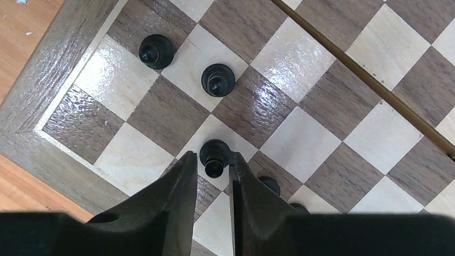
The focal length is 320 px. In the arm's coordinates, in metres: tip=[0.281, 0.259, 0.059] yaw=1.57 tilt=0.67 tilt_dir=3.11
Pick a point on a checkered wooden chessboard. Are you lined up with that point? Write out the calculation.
Checkered wooden chessboard: at (417, 4)
Spot straight below the gripper: (212, 159)
Gap right in the picture ≈ 0.095 m
Gap up in the picture ≈ 0.070 m
Picture right, in the arm's axes = (cos(yaw), sin(yaw)) = (cos(1.57), sin(1.57)) = (0.001, 1.000)
Picture up, in the arm's axes = (-sin(yaw), cos(yaw)) = (-1.000, 0.001)
Move = gap right × picture right + gap up × picture up = 0.095 × (0.001, 1.000) + 0.070 × (-1.000, 0.001) = (-0.070, 0.095) m
Target = tip + move = (0.281, 0.259) + (-0.070, 0.095) = (0.211, 0.354) m
Distance to move = √((-0.070)² + 0.095²) = 0.118 m
Lined up (within 0.02 m)? 0.118 ≥ 0.02, so no
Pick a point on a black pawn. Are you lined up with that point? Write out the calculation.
Black pawn: at (155, 48)
Spot straight below the gripper: (212, 159)
Gap right in the picture ≈ -0.022 m
Gap up in the picture ≈ 0.050 m
Picture right, in the arm's axes = (cos(yaw), sin(yaw)) = (cos(1.57), sin(1.57)) = (0.001, 1.000)
Picture up, in the arm's axes = (-sin(yaw), cos(yaw)) = (-1.000, 0.001)
Move = gap right × picture right + gap up × picture up = -0.022 × (0.001, 1.000) + 0.050 × (-1.000, 0.001) = (-0.050, -0.022) m
Target = tip + move = (0.281, 0.259) + (-0.050, -0.022) = (0.231, 0.237) m
Distance to move = √((-0.050)² + (-0.022)²) = 0.055 m
Lined up (within 0.02 m)? 0.055 ≥ 0.02, so no
